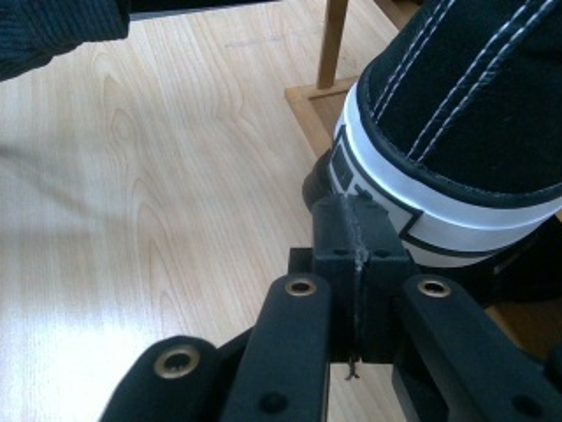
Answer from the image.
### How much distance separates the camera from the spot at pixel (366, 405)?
About 27.0cm.

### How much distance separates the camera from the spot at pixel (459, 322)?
About 6.2cm.

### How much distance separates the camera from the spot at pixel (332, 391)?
About 27.4cm.

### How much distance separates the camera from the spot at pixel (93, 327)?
About 29.2cm.

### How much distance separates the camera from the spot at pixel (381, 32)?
About 51.1cm.

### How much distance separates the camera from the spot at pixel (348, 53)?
About 48.2cm.

